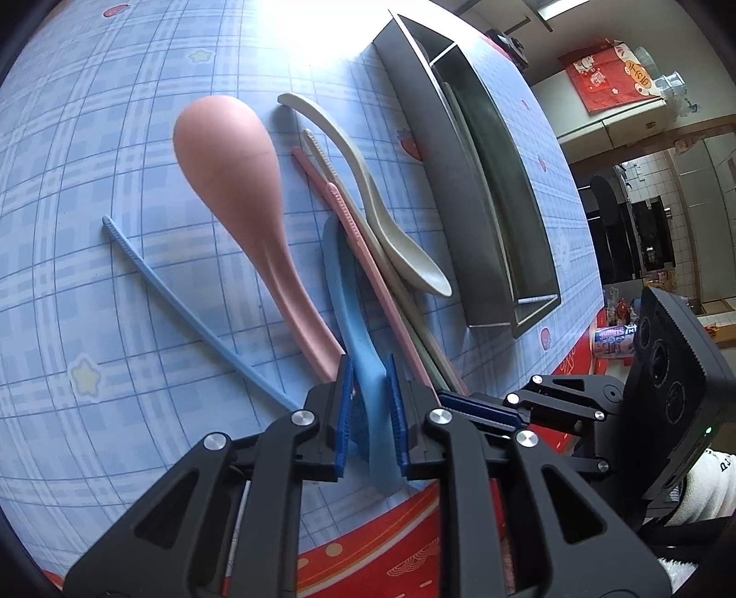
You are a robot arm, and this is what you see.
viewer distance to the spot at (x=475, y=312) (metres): 0.18
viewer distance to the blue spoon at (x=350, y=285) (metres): 0.14
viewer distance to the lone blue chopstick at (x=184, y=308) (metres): 0.10
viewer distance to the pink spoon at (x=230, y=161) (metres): 0.07
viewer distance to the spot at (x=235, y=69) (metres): 0.12
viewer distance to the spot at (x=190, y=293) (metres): 0.10
